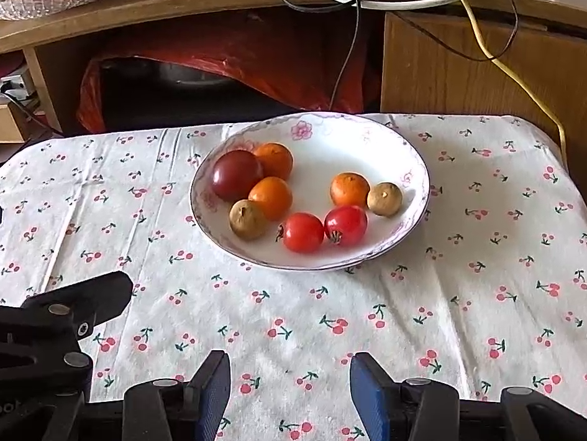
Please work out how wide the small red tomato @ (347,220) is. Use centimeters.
The small red tomato @ (347,220): about 3.0 cm.
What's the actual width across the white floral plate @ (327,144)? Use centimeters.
Roughly 18.1 cm.
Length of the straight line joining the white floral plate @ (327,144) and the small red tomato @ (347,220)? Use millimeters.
115 mm
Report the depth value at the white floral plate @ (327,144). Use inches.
Roughly 16.0 in from the viewpoint.
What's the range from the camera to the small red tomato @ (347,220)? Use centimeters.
That's 31.7 cm.
